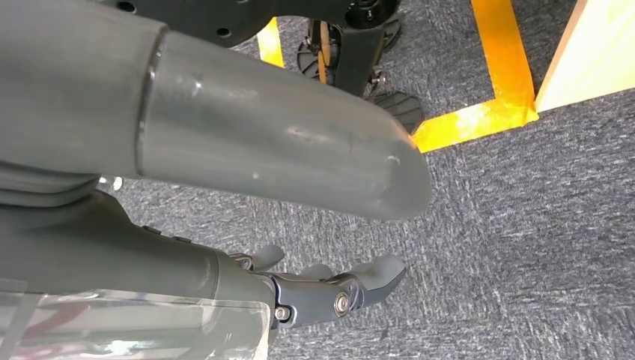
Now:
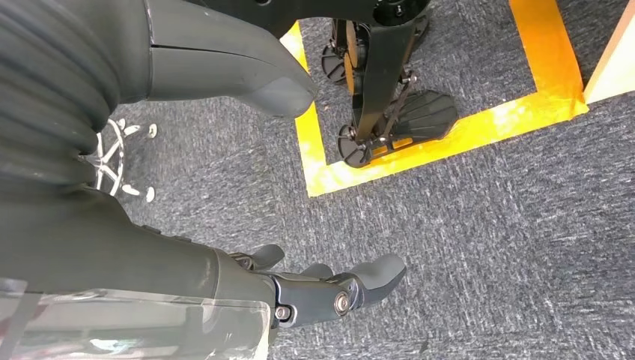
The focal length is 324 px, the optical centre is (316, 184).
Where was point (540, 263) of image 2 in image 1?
[491, 257]
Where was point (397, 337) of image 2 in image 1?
[359, 325]
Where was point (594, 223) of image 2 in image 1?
[539, 221]
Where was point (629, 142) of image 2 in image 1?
[570, 148]
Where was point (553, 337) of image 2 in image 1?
[498, 324]
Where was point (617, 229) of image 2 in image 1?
[557, 227]
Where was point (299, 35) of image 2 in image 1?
[276, 30]
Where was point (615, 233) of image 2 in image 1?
[555, 230]
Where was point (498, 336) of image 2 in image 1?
[451, 324]
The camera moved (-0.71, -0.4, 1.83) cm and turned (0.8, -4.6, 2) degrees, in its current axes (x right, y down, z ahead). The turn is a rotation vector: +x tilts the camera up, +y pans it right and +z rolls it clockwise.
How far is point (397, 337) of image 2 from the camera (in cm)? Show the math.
In image 1: (359, 325)
Lens distortion: small
With the camera's turn undone = (359, 325) rotated by (-0.8, 4.6, -2) degrees = (391, 330)
Disparity in y = 330 - 337 = -7 px, too small to triangulate
Depth: about 63.2 cm
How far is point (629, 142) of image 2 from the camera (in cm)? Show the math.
In image 1: (570, 148)
Lens distortion: small
With the camera's turn undone = (570, 148) rotated by (-0.8, 4.6, -2) degrees = (613, 140)
Disparity in x = 613 - 629 = -16 px
Pixels from centre = 613 - 316 = 297 px
Depth = (focal length * move right - pixels from centre * move ahead) / disparity = (324 * (-0.71) - 297 * 1.83) / (-16) = (-230.04 - 543.51) / (-16) = -773.55 / (-16) = 48.3 cm
